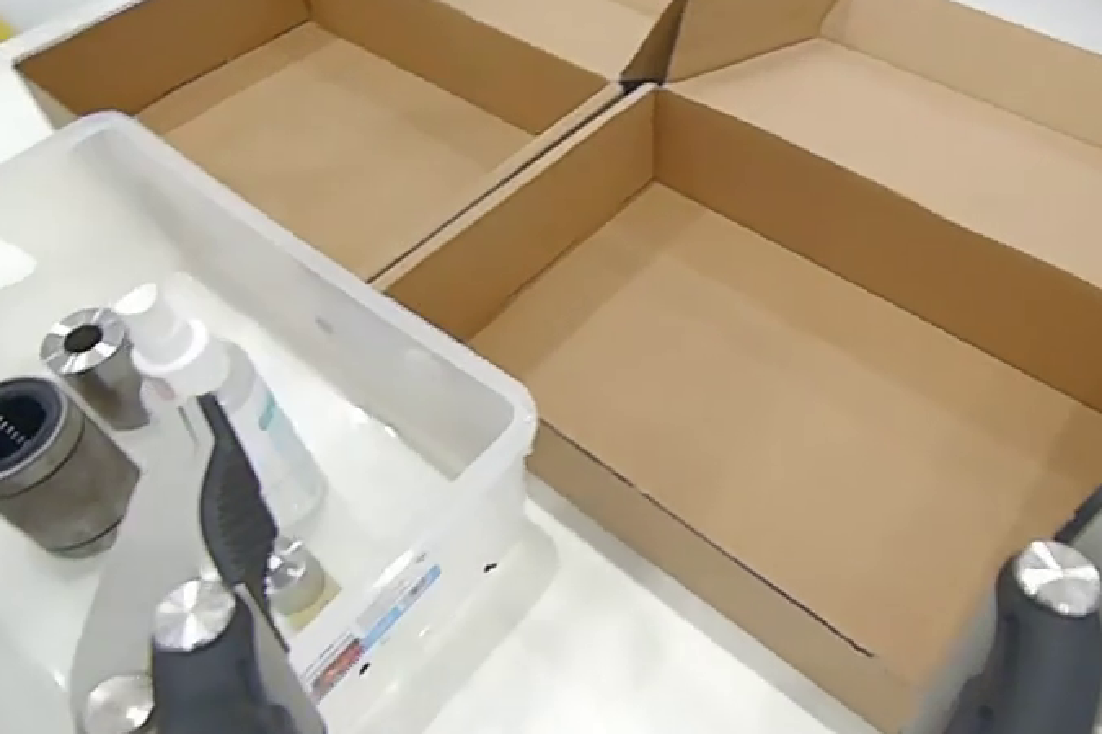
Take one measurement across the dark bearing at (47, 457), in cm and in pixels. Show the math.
Physical size ≈ 5.0 cm
Edges: (4, 516), (83, 410)
Size in pixels = √((83 - 4)² + (516 - 410)²) = 132 px
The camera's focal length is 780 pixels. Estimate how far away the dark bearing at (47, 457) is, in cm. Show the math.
Depth = focal length · physical size / size in pixels = 780 · 5.0 / 132 = 29.5 cm
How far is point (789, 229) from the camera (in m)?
0.453
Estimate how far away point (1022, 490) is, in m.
0.365
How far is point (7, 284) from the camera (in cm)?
37.9
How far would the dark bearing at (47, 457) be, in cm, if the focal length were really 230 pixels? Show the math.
Depth = focal length · physical size / size in pixels = 230 · 5.0 / 132 = 8.7 cm
